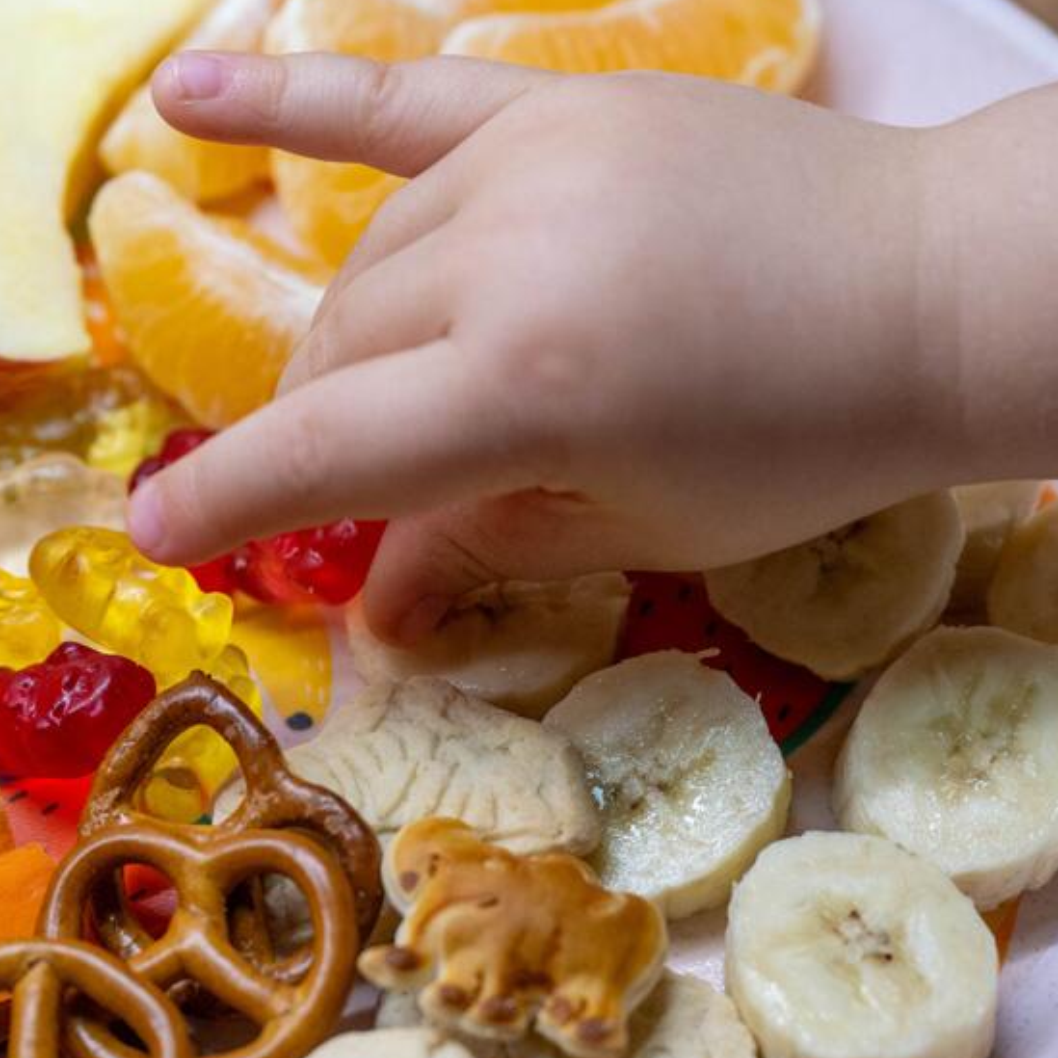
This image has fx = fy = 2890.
### Tell which is farther away: the banana slice at (860,978) or the orange segment at (679,22). Use a full sentence.
Of the two, the banana slice at (860,978) and the orange segment at (679,22), the farther is the orange segment.

### Tell which is farther away: the pretzel at (214,945) or the spot at pixel (330,654). Use a full sentence.
Of the two, the pretzel at (214,945) and the spot at pixel (330,654), the farther is the spot at pixel (330,654).

### Where along the depth axis is the spot at pixel (925,609), counting from the camera? Roughly is fine. Use a full sentence.
Judging by eye, the spot at pixel (925,609) is 0.35 m from the camera.

### Determine whether the spot at pixel (95,397) is positioned at a distance of less than 0.7 m from the camera. (Y/N)
Y

